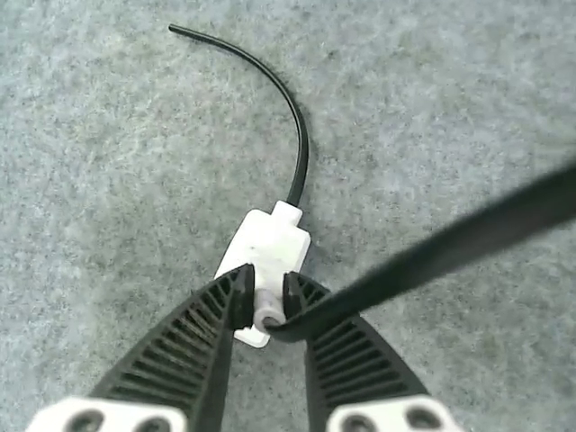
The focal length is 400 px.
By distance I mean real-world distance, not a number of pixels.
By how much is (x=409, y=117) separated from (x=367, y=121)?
1.7 centimetres

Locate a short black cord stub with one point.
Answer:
[304,139]

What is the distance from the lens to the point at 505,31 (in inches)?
6.54

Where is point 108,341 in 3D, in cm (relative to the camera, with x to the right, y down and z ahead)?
(-8.8, 5.8, 19.0)

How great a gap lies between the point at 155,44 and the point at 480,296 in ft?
0.623

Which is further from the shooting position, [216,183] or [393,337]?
[216,183]

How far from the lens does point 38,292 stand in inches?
8.00

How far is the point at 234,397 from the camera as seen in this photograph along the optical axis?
0.173 m

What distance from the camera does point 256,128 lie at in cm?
18.6

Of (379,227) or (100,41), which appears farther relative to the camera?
(100,41)

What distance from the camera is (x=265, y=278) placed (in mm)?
143

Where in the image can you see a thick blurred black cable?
(450, 247)

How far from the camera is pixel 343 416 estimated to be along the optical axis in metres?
0.075

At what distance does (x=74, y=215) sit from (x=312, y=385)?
0.167 metres

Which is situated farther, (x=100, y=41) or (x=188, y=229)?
(x=100, y=41)

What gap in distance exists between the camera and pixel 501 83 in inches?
6.46

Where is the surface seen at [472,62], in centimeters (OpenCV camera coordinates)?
(7.2, -6.3, 16.8)

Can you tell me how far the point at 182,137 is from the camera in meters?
0.195

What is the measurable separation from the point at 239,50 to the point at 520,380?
0.180 meters
